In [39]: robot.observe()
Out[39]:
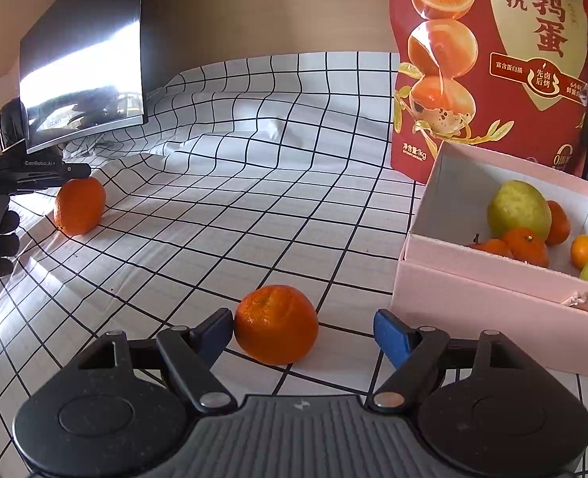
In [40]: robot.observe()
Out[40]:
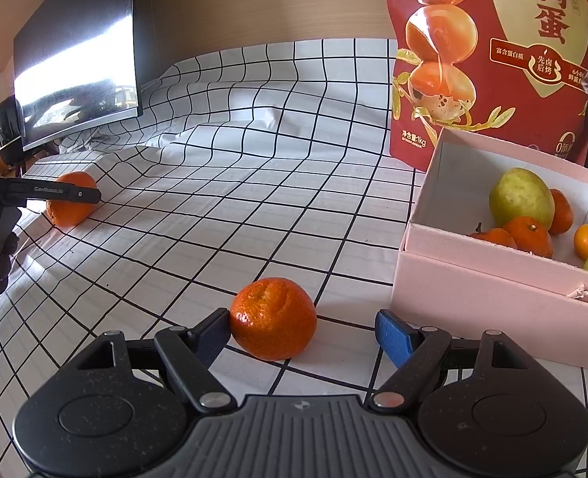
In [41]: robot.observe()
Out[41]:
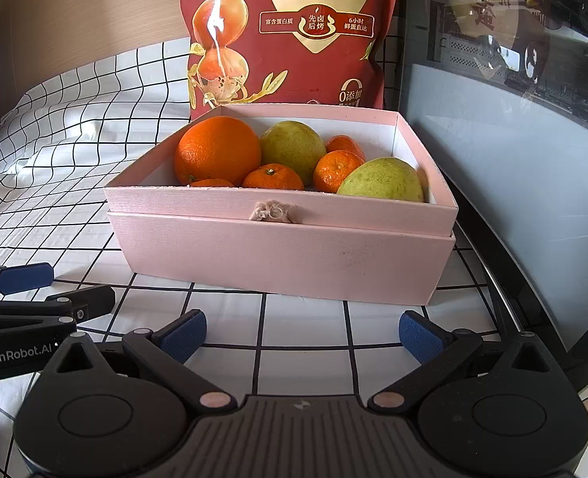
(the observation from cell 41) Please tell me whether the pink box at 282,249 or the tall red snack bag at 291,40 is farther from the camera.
the tall red snack bag
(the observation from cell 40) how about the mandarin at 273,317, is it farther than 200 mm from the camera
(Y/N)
N
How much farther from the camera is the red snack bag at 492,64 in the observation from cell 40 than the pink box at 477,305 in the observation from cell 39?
71 mm
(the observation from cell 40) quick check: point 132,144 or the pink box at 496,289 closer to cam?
the pink box at 496,289
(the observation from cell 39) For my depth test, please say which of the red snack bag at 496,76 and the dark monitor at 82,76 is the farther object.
the dark monitor
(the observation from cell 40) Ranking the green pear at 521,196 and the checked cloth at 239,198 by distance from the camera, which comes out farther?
the checked cloth
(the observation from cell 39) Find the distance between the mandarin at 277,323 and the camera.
approximately 120 mm
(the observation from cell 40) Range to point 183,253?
approximately 241 mm
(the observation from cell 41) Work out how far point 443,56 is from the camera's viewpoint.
approximately 283 mm
